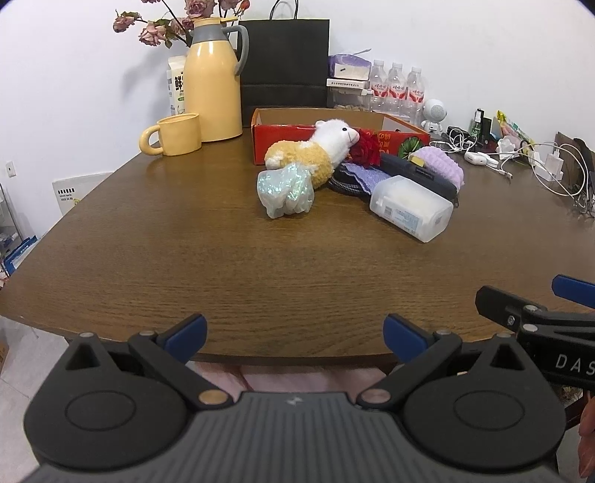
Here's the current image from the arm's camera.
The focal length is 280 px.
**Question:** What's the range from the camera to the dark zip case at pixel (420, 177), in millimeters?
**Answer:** 340 mm.

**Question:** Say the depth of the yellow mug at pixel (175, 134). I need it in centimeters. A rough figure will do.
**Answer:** 50 cm.

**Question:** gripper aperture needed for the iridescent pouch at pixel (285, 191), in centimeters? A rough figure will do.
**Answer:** 6 cm.

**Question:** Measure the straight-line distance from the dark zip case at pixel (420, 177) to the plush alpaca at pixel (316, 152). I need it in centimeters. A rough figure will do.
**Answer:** 14 cm.

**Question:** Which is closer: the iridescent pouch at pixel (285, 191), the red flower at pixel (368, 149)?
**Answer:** The iridescent pouch.

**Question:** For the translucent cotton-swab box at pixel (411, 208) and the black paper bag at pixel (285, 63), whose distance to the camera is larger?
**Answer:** The black paper bag.

